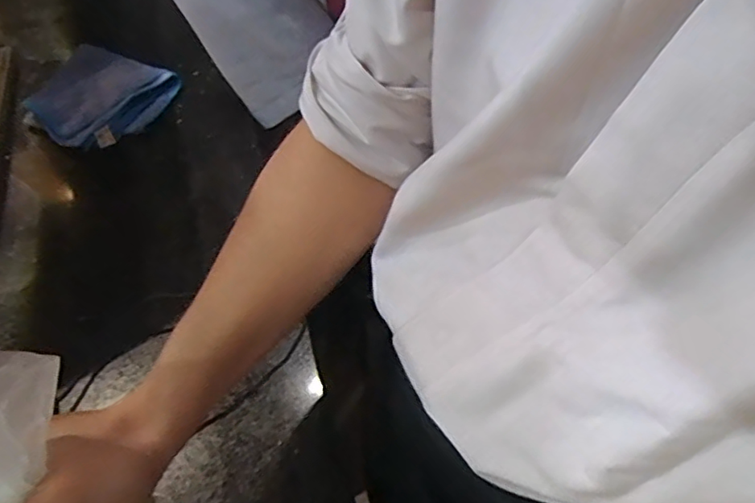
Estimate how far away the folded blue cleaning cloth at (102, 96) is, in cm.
75.4
